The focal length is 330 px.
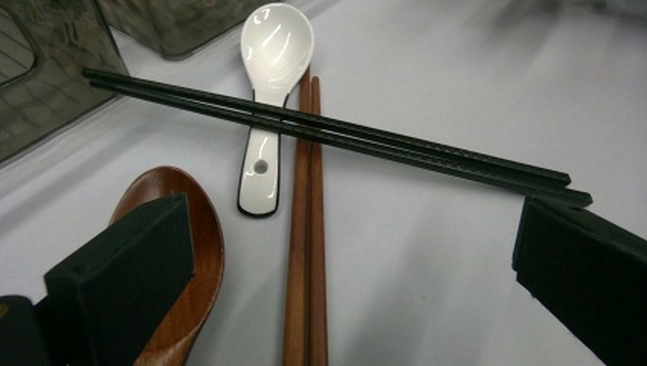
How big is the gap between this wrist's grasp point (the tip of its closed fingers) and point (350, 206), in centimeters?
3.8

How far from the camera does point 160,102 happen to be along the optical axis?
0.156m

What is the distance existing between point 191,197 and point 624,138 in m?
0.245

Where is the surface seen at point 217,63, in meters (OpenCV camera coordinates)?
(-0.063, -0.072, 0.200)

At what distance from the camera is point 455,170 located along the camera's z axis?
0.156 m

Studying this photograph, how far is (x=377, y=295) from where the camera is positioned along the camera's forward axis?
5.04 inches

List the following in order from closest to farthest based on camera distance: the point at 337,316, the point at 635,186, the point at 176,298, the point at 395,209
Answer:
the point at 176,298, the point at 337,316, the point at 395,209, the point at 635,186

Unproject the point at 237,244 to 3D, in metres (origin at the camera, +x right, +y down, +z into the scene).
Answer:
(-0.034, 0.026, 0.134)

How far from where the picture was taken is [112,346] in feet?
0.185

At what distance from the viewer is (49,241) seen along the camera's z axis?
0.128 m

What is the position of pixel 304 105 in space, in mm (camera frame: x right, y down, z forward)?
(-10, -41, 180)

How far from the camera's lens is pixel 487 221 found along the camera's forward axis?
0.153m

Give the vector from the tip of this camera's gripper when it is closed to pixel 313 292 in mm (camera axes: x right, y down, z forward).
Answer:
(-14, 34, 10)

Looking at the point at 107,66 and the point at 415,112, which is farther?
the point at 415,112

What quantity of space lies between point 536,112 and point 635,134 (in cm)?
6.0

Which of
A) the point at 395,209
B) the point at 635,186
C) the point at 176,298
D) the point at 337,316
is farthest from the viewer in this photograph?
the point at 635,186

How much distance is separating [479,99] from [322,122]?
11.1cm

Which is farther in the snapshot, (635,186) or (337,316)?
(635,186)

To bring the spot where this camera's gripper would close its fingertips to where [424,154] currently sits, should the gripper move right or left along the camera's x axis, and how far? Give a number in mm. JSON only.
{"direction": "right", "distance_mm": 39}

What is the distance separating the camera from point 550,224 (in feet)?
0.230

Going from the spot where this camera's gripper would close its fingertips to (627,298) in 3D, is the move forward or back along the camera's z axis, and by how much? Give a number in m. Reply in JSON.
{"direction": "back", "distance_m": 0.056}

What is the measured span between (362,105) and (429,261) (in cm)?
9.6

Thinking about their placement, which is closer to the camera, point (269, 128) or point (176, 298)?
point (176, 298)

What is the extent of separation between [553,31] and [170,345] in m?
0.334

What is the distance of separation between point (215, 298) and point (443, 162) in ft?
0.378

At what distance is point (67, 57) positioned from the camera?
14.3 cm

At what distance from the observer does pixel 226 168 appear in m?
0.156
